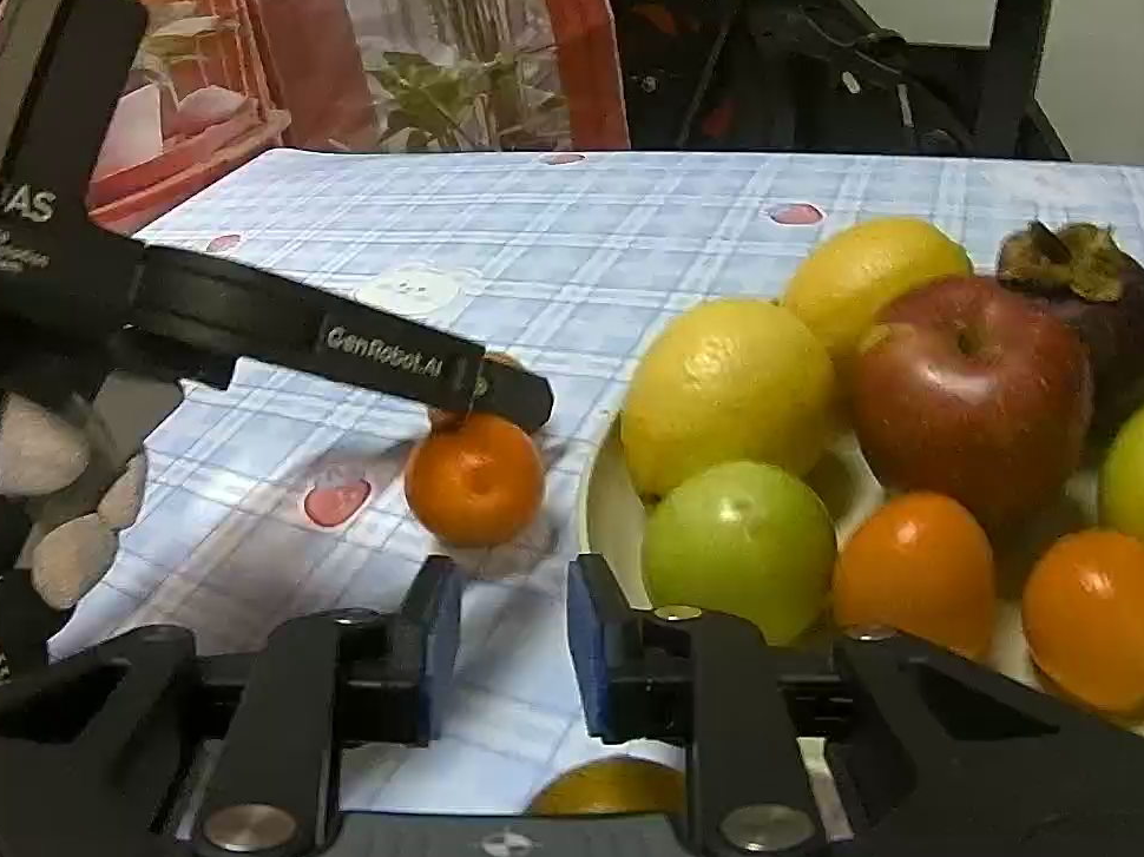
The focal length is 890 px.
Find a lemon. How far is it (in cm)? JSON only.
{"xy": [738, 381], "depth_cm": 21.7}
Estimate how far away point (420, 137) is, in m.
1.156
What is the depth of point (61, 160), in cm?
16.2
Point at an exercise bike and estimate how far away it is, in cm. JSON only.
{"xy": [745, 45], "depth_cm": 116.6}
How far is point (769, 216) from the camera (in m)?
0.408
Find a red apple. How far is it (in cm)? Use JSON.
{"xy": [968, 391], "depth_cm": 17.9}
